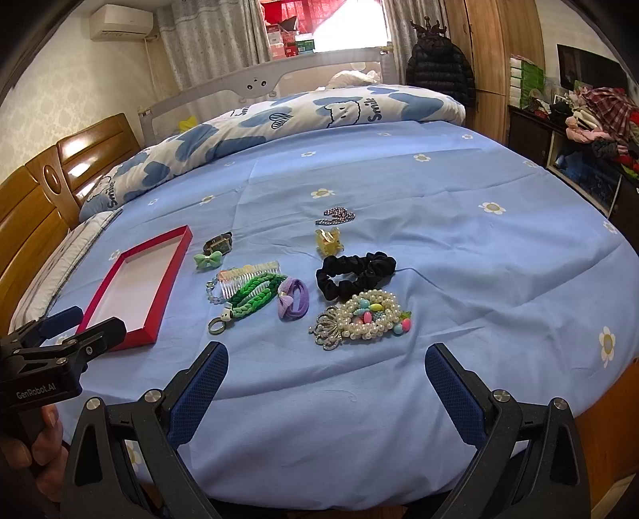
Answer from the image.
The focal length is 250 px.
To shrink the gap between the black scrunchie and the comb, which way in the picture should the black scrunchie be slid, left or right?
Left
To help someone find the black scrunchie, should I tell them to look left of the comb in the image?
No
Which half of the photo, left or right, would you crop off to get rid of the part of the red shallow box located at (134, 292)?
Left
